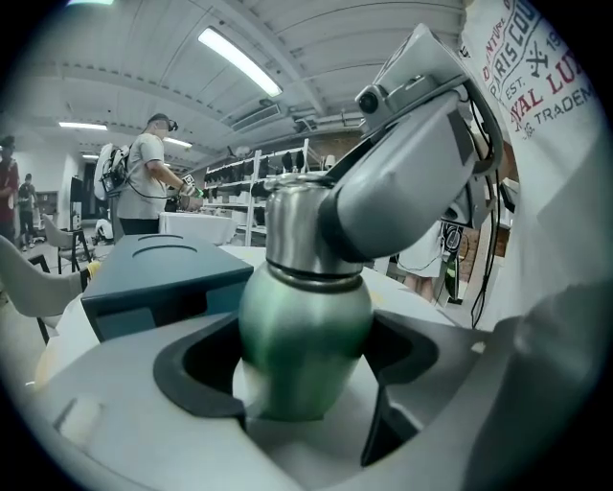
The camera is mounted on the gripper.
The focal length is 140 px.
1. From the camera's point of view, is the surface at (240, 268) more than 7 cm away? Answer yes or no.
Yes.
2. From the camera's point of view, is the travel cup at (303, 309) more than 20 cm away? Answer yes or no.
No.
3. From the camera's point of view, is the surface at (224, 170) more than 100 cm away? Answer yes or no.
Yes.
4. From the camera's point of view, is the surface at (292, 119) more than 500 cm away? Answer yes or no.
No.
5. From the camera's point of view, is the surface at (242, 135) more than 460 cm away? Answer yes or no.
No.
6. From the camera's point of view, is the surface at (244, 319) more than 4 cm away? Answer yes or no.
Yes.
